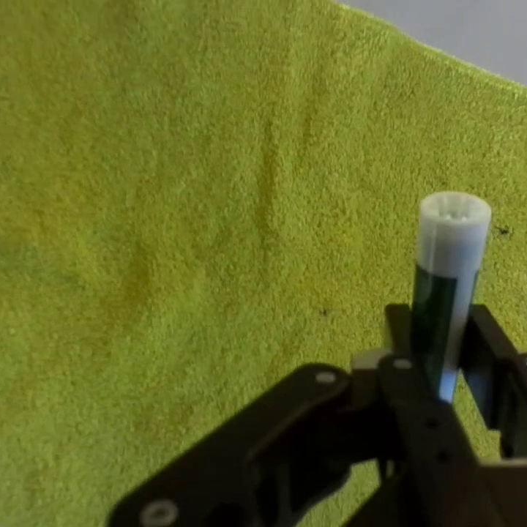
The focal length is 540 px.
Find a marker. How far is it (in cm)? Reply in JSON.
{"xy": [454, 238], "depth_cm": 14.0}
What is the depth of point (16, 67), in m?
0.274
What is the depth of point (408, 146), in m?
0.295
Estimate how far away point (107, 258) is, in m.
0.280
